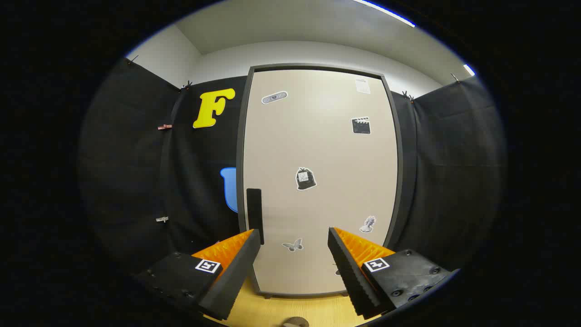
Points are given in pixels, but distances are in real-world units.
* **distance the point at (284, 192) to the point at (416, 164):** 86.1 centimeters
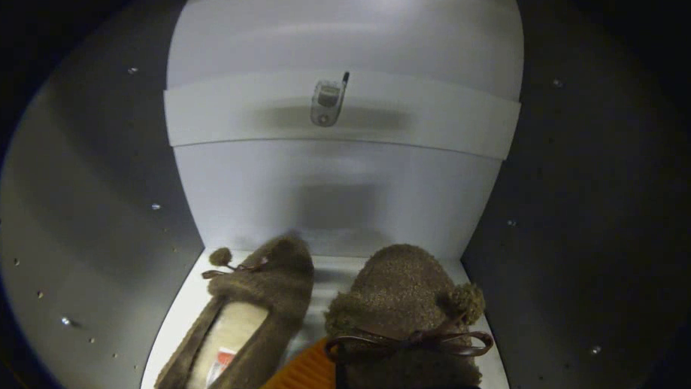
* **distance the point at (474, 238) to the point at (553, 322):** 16.0 centimeters
